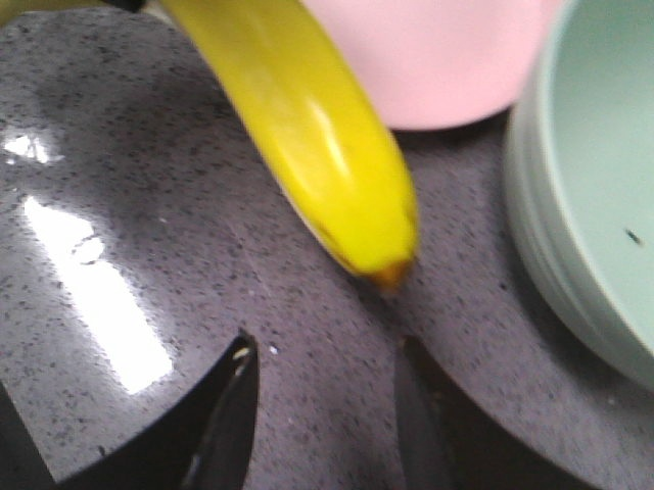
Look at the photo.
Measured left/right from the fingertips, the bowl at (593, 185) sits 13.9 cm right.
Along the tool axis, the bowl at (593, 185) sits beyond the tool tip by 15.6 cm.
